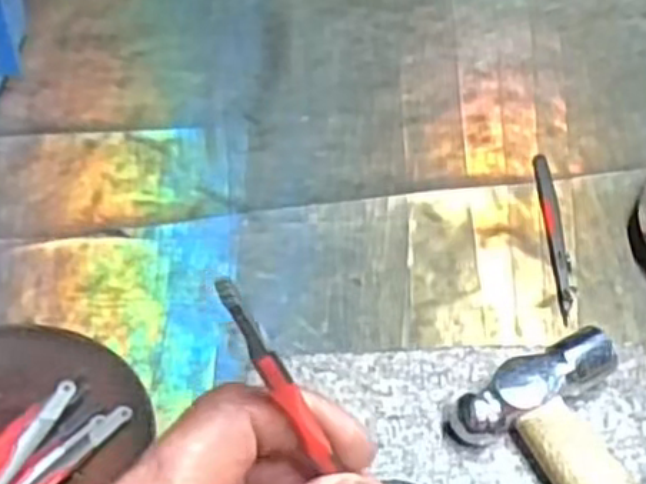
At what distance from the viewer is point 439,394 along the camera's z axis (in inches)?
12.50

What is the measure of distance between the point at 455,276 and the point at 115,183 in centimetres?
17.4

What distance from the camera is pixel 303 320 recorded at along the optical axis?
410 millimetres

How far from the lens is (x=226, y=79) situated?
0.525 meters

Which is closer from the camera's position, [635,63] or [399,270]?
[399,270]

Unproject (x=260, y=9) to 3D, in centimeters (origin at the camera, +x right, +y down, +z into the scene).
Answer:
(-3.7, -14.2, 57.1)

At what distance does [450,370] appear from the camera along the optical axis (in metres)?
0.324

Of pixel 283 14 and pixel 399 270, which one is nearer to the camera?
pixel 399 270

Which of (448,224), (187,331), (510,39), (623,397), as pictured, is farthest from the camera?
(510,39)

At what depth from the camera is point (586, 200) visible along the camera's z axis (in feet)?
1.500

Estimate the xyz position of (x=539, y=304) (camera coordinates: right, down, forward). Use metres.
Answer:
(0.099, 0.029, 0.413)

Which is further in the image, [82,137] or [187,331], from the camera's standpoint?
[82,137]

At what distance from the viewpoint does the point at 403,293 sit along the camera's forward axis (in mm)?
422

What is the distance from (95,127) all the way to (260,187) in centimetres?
10.0

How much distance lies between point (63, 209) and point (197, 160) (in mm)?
68

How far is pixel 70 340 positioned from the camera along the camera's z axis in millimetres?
401

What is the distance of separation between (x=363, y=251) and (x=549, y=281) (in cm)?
8.9

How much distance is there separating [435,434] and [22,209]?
254 mm

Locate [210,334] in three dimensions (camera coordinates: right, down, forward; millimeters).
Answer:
(-48, 40, 401)

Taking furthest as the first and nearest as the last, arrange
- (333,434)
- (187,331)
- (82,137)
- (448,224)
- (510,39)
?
(510,39) > (82,137) > (448,224) > (187,331) > (333,434)

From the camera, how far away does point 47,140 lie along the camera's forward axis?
0.496 meters

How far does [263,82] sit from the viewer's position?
52.5 cm

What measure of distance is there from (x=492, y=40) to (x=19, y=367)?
0.322 meters
